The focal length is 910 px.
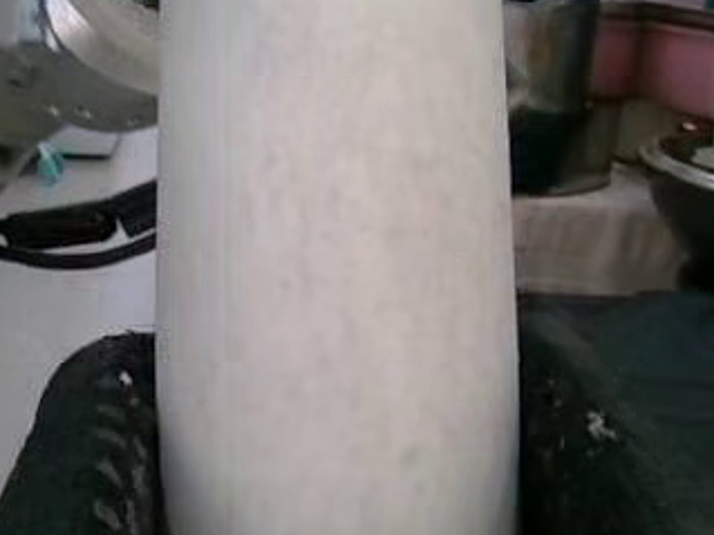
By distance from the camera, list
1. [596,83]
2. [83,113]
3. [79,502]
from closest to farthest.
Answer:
[79,502]
[83,113]
[596,83]

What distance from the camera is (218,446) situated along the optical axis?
72 mm

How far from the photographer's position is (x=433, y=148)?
0.077 metres

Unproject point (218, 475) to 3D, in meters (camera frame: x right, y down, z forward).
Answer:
(-0.011, 0.017, 0.072)

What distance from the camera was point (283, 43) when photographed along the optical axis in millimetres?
76

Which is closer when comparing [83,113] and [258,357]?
[258,357]

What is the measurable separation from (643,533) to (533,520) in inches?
0.56

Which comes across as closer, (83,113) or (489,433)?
(489,433)

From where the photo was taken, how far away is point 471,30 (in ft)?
0.267

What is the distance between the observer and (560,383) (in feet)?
0.258

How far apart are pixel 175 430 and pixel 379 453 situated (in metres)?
0.017

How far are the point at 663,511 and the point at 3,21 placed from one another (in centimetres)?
19.8

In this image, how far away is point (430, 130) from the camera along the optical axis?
0.077 metres

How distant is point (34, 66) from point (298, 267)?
0.559 ft

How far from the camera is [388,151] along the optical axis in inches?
2.95

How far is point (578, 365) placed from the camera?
0.080 metres

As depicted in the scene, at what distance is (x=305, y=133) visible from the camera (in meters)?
0.075

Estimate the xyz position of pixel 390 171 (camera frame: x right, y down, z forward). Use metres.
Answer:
(0.003, -0.008, 0.075)

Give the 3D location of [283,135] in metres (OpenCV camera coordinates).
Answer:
(-0.006, -0.011, 0.075)

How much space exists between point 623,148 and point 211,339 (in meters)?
1.085

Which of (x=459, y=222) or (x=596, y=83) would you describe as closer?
(x=459, y=222)

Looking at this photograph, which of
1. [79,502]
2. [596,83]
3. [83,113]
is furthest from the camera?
[596,83]
